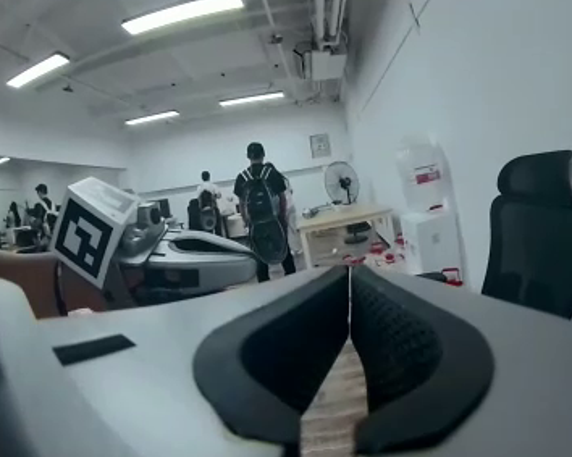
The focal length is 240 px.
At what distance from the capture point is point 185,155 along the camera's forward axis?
5.552 metres

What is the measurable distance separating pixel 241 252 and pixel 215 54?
169.66 inches

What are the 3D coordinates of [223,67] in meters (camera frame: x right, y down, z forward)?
(-1.277, -2.787, 3.825)

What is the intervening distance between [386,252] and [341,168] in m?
2.468

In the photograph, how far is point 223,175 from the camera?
5.510 m

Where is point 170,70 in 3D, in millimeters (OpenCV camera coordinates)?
(-2236, -2617, 3730)

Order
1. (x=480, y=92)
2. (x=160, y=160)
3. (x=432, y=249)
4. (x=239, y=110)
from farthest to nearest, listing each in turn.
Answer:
(x=160, y=160), (x=239, y=110), (x=432, y=249), (x=480, y=92)

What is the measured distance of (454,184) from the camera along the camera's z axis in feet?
4.018

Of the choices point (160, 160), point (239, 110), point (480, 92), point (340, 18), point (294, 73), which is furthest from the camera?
point (160, 160)

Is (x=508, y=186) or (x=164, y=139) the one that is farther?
(x=164, y=139)

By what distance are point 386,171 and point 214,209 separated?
394.9 centimetres

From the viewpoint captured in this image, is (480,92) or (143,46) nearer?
(480,92)

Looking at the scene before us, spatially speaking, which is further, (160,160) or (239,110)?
(160,160)

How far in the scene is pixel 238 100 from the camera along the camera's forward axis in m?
4.267

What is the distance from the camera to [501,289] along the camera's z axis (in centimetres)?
73.3

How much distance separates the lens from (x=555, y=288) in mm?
477

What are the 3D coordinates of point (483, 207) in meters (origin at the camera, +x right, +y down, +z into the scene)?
(0.985, -0.045, 0.989)

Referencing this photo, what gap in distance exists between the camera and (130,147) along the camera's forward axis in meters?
5.729

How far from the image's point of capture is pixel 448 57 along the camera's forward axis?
0.861 meters

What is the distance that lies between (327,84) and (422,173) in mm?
3933

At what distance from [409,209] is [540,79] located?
1.152 meters

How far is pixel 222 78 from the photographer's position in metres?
4.320

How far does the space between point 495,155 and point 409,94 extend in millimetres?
1026
